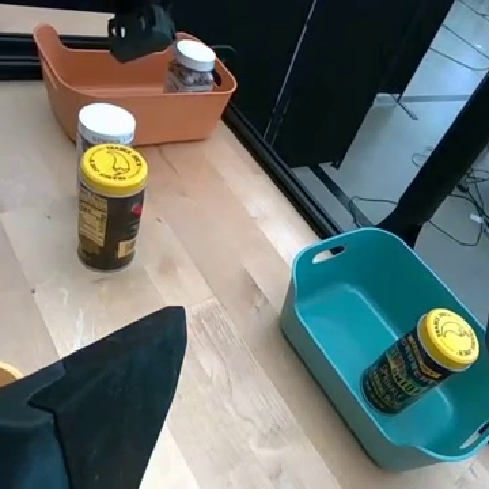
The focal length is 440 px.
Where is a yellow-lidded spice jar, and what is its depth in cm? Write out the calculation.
Position in the image: (112, 181)
Endpoints: (79, 207), (142, 208)
Size in the image = √((142 − 79)² + (208 − 207)²) = 63 px
True size ≈ 4.8 cm
Distance = focal length × true size / size in the image = 440 × 4.8 / 63 = 33.5 cm
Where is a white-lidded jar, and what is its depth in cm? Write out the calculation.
Position in the image: (190, 67)
Endpoints: (190, 40), (190, 91)
Size in the image = 91 − 40 = 51 px
True size ≈ 5.7 cm
Distance = focal length × true size / size in the image = 440 × 5.7 / 51 = 49.2 cm
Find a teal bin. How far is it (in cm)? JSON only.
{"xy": [363, 292], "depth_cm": 47.6}
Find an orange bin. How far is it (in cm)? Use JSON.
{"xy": [88, 79], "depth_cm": 54.1}
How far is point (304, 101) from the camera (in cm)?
172.2
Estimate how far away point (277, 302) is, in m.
0.440
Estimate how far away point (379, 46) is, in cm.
173.5
